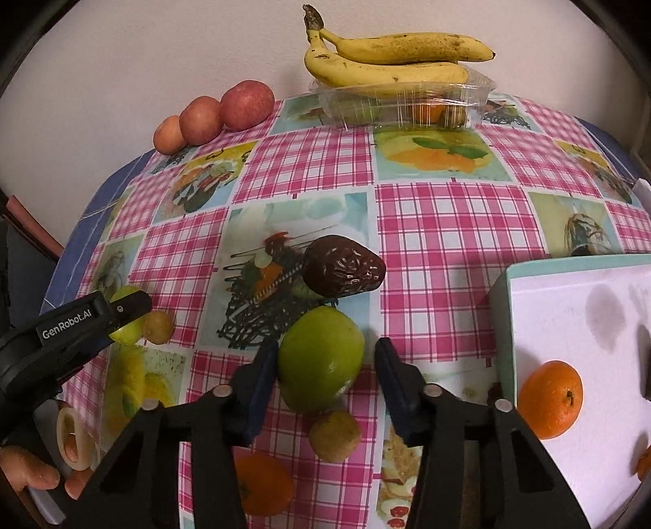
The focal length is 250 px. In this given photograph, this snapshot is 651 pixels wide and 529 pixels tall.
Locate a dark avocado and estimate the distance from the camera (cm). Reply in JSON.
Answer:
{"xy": [346, 269], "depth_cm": 12.3}

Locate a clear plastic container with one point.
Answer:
(407,102)

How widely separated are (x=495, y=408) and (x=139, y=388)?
224 mm

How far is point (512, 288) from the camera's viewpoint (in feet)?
0.367

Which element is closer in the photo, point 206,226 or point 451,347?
point 451,347

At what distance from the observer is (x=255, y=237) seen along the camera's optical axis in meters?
0.178

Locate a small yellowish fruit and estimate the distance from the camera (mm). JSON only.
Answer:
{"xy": [334, 436], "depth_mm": 92}

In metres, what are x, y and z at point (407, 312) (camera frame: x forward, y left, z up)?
(0.130, -0.045, -0.018)

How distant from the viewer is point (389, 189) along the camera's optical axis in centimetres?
16.6

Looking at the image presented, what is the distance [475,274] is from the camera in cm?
12.9

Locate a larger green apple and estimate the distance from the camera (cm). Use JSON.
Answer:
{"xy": [322, 358], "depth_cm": 9.8}

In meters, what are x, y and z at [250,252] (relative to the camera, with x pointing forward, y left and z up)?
(0.173, 0.053, 0.020)

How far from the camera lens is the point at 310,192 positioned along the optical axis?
182 millimetres

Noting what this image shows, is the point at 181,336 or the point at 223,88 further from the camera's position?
the point at 223,88

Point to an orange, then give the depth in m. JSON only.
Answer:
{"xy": [265, 484], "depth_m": 0.081}

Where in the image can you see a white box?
(570, 293)

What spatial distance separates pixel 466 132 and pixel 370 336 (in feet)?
0.726

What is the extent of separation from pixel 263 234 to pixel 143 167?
40.0cm

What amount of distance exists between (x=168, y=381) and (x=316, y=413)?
114mm

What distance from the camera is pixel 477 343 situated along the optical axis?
0.112m

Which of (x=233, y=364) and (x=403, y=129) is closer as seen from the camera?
(x=233, y=364)

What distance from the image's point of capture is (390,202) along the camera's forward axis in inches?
6.35

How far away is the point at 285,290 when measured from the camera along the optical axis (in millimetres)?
154
